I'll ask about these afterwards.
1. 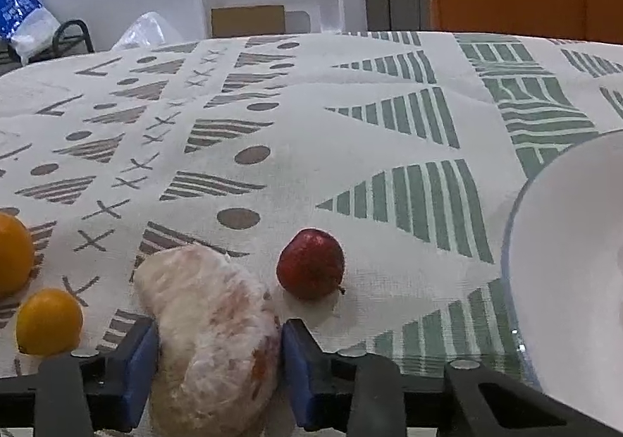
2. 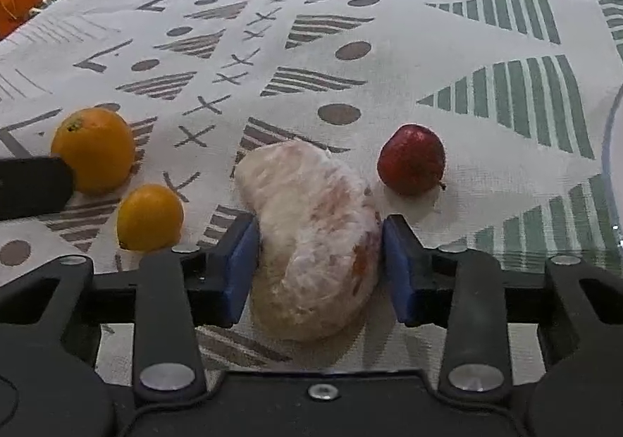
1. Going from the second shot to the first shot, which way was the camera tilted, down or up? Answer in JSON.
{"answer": "up"}
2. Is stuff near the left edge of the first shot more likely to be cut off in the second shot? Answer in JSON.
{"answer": "no"}
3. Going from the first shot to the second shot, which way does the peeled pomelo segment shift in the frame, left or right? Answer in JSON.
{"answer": "right"}
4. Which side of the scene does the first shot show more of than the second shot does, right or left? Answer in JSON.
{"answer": "right"}
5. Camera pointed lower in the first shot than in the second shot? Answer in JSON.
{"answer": "no"}
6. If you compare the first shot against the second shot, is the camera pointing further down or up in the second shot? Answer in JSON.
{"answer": "down"}
